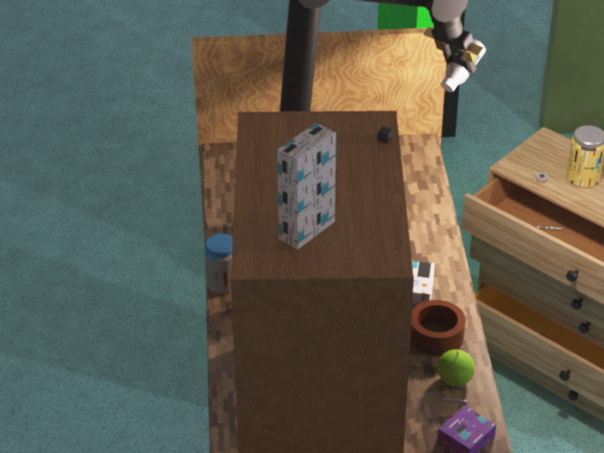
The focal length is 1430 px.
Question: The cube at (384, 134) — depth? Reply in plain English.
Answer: Its depth is about 2.31 metres.

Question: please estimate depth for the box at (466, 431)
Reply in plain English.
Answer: It's 2.52 metres away.

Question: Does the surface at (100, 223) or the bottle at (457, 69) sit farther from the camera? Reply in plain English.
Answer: The surface at (100, 223) is further away.

